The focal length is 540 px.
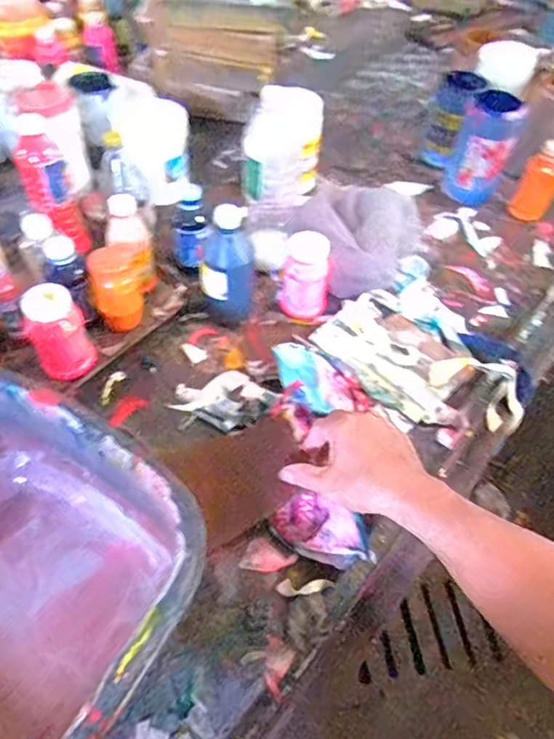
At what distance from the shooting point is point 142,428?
2.118ft

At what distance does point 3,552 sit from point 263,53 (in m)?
0.95

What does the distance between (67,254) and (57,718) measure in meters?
0.50

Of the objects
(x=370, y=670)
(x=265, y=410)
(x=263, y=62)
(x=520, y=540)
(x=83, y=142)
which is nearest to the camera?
(x=520, y=540)

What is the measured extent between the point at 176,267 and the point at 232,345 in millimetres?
195

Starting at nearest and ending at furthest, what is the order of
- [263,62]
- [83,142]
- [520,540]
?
[520,540], [83,142], [263,62]

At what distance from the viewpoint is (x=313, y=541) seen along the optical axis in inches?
22.03

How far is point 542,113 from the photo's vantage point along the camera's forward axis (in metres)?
1.04

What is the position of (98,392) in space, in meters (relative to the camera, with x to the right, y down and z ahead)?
(-0.227, 0.029, 0.684)

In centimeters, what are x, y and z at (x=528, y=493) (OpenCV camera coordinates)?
(88.2, 43.5, 188.8)

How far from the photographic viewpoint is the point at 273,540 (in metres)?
0.57

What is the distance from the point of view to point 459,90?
3.228 ft

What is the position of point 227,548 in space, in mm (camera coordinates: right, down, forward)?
(-52, 188, 565)

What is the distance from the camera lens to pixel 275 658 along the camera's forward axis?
516 mm

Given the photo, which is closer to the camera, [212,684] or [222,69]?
[212,684]

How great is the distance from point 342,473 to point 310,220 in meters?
0.41

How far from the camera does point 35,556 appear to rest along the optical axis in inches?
21.75

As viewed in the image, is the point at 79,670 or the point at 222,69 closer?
the point at 79,670

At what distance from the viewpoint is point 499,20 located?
1.76 metres

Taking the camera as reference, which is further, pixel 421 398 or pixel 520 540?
pixel 421 398

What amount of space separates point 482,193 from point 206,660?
0.90 meters

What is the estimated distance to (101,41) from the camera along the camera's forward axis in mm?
1174

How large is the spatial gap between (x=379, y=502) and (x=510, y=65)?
0.93 m
